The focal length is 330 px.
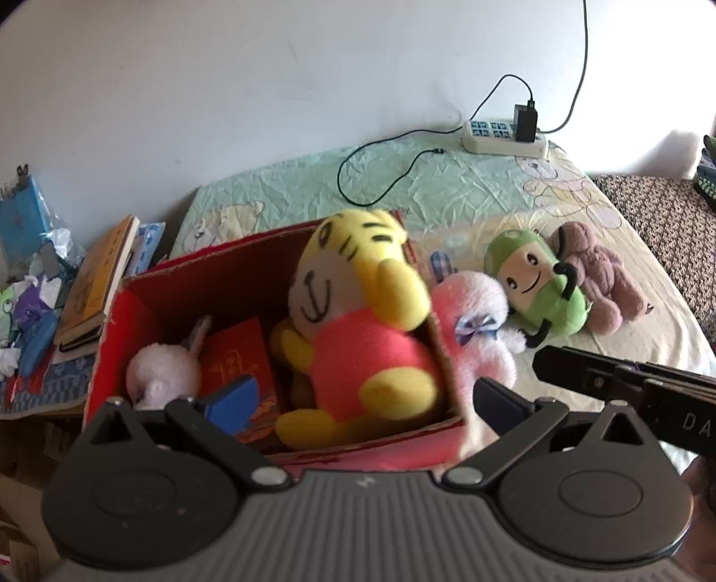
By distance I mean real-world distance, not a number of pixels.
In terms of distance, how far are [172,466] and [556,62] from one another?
2.833ft

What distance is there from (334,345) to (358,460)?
0.257 ft

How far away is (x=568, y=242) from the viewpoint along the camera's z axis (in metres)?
0.35

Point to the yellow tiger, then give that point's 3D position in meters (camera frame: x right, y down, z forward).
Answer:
[358,323], at (-0.007, 0.016, 0.218)

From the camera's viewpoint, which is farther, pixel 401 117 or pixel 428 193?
pixel 401 117

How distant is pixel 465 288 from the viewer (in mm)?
297

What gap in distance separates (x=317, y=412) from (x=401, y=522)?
0.18 m

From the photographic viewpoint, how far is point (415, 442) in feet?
0.57

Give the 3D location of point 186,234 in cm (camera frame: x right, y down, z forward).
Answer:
(-33.4, -11.7, 53.8)

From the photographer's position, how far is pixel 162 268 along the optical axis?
288 mm

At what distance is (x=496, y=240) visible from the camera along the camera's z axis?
13.45 inches

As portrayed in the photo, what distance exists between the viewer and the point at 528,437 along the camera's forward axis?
7.4cm

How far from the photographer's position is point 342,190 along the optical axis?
0.55 m

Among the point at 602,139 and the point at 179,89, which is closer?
the point at 179,89

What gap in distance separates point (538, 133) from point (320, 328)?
586mm

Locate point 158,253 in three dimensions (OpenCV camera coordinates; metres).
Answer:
(-0.502, -0.108, 0.678)

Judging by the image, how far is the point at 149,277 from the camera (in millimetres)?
289

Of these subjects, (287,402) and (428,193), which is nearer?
(287,402)
